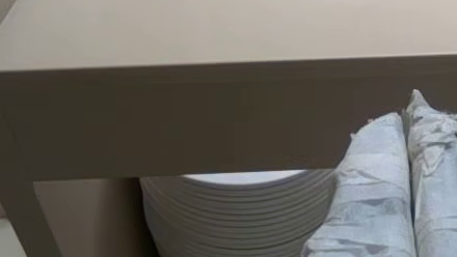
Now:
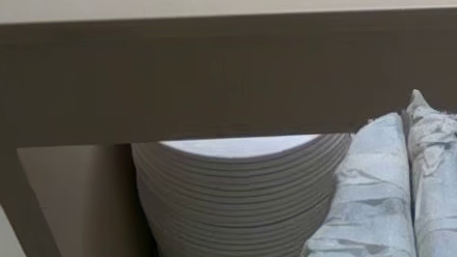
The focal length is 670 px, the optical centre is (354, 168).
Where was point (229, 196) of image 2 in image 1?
[233, 219]
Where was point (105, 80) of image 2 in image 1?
[118, 120]
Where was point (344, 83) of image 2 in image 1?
[346, 123]
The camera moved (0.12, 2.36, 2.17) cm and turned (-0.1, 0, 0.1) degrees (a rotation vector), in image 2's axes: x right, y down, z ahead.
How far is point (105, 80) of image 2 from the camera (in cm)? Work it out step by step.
In image 1: (118, 120)
Lens distortion: small
Corrected for the turn = (118, 120) rotated by (0.1, 0, -0.1) degrees = (118, 119)
Parallax in y = 119 - 80 = 39 px
Pixels from centre = 119 - 168 = -49 px
Depth = (focal length · move down - pixels from centre · move ahead) / parallax = (670 · 2.36 - (-49) · 2.17) / 39 = (1581.2 - (-106.33)) / 39 = 1687.53 / 39 = 43.3 cm
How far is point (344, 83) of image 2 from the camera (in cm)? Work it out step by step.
In image 1: (346, 123)
Lens distortion: small
Corrected for the turn = (346, 123) rotated by (0.1, 0, -0.1) degrees = (346, 122)
Parallax in y = 122 - 83 = 39 px
Pixels from centre = 122 - 168 = -46 px
Depth = (focal length · move down - pixels from centre · move ahead) / parallax = (670 · 2.36 - (-46) · 2.17) / 39 = (1581.2 - (-99.82)) / 39 = 1681.02 / 39 = 43.1 cm
